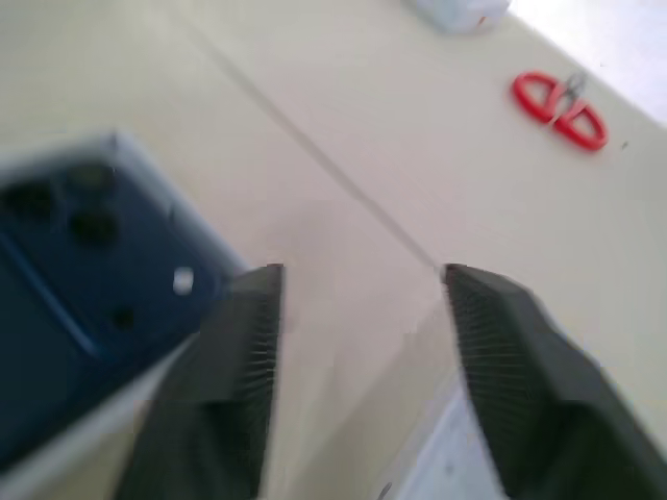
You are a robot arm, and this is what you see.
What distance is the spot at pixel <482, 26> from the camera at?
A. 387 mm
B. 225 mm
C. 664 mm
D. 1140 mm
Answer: A. 387 mm
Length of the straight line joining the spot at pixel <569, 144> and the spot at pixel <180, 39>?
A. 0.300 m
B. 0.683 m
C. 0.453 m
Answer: A. 0.300 m
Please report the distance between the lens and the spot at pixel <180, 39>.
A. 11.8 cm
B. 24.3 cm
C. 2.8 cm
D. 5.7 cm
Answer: B. 24.3 cm
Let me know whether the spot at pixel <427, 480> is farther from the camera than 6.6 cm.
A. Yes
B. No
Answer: A. Yes
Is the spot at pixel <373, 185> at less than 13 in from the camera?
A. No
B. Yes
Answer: B. Yes
